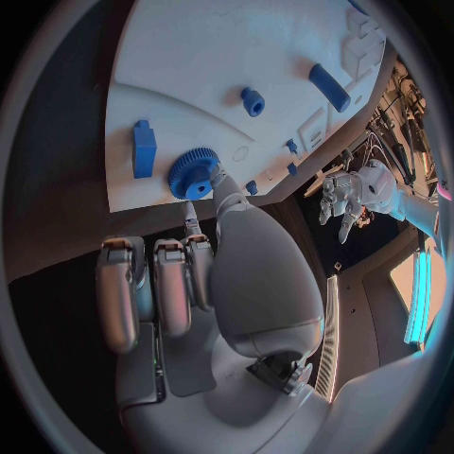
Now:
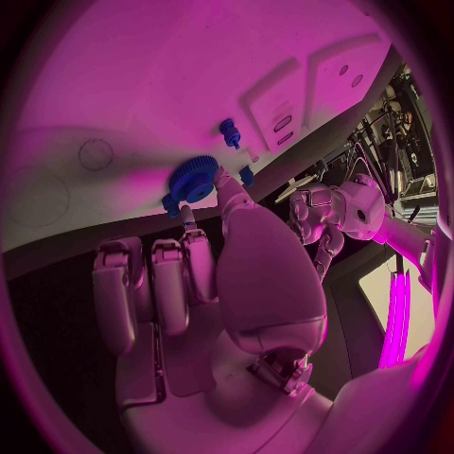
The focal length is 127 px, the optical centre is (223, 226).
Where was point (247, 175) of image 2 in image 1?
[293, 168]
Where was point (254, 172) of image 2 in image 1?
[296, 166]
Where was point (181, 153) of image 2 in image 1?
[267, 156]
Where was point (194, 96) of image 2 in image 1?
[282, 131]
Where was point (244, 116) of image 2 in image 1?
[297, 136]
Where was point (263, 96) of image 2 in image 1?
[308, 127]
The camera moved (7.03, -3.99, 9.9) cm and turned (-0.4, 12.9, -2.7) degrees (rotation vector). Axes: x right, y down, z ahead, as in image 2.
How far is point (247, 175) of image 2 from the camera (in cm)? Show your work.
In image 1: (293, 168)
Lens distortion: too large to triangulate
Depth: about 19.0 cm
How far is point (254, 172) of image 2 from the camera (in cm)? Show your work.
In image 1: (296, 166)
Lens distortion: too large to triangulate
Depth: about 23.6 cm
